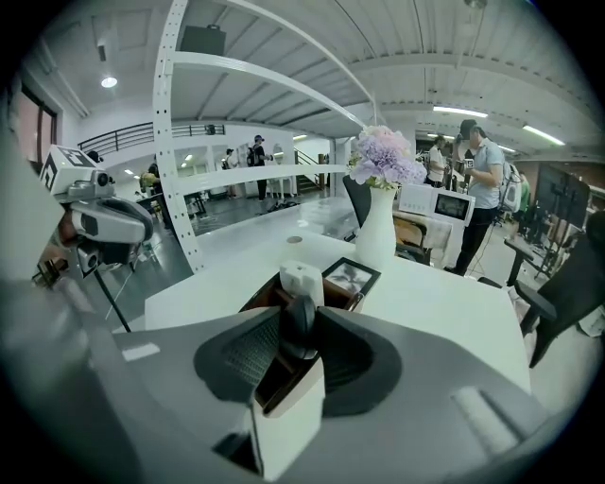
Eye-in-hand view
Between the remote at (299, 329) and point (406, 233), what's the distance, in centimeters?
130.0
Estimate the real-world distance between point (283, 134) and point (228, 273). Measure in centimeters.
433.2
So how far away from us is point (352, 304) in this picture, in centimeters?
12.9
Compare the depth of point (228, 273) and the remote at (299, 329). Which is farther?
point (228, 273)
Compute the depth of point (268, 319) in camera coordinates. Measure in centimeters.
8.8
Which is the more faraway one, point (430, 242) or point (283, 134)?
point (283, 134)
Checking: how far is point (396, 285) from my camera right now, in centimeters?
28.4
